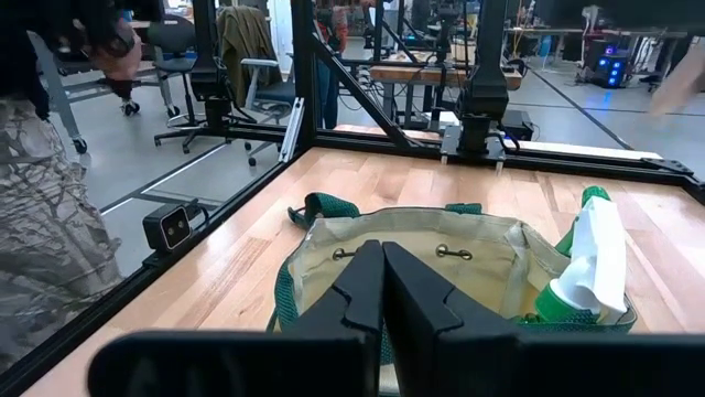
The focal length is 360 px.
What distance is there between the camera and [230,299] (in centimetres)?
37.5

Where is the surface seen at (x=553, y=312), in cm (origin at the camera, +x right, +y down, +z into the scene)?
(11.3, 6.4, 19.8)

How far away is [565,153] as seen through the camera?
726 mm

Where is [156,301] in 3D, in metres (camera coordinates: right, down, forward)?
(-0.202, 0.109, 0.371)

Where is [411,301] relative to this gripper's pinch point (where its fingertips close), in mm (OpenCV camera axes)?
(2, 3, -37)

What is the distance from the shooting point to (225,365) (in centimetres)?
3.4

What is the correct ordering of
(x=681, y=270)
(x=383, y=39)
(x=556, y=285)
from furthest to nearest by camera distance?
(x=383, y=39), (x=681, y=270), (x=556, y=285)

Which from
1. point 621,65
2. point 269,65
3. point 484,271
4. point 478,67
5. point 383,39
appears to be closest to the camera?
point 484,271

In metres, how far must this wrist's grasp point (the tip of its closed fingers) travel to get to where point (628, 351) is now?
0.077

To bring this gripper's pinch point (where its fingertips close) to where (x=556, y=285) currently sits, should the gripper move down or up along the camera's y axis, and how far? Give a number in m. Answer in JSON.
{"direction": "down", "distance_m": 0.031}

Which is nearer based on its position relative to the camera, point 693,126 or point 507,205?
point 507,205

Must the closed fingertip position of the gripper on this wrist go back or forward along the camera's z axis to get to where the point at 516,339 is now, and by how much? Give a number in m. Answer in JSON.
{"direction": "back", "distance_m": 0.072}

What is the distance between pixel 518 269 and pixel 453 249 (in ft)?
0.152

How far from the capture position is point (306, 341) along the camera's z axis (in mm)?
34

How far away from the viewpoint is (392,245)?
10.3 cm

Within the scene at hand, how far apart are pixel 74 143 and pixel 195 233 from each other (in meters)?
3.255

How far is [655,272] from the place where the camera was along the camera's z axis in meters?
0.416

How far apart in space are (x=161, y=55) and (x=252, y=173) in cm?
146.3

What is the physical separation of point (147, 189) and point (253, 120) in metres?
1.878

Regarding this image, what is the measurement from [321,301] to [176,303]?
1.174ft

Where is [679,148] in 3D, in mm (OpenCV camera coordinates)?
(2779, -412, 3002)

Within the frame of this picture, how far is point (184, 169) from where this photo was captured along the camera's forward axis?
2.667 m

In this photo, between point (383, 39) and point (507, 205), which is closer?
point (507, 205)

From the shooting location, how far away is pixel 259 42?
2.597m

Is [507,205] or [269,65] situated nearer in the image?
[507,205]

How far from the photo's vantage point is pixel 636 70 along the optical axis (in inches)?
196.16

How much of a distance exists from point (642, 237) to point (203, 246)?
0.588m
